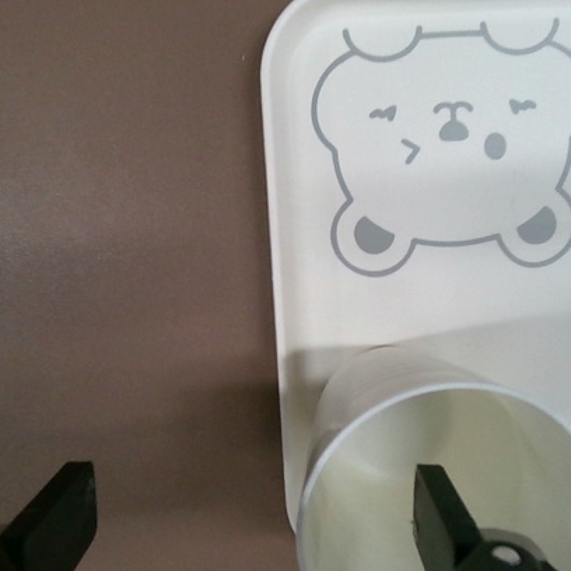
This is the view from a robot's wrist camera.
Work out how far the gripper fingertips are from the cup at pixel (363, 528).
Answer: 5.8 centimeters
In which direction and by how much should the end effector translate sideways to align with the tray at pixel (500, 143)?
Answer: right by 8.9 centimeters
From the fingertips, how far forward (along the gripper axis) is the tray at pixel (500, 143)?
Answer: 4.7 centimeters
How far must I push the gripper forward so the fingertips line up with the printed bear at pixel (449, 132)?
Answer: 4.6 centimeters
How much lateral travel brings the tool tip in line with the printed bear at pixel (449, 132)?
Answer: right by 7.0 centimeters
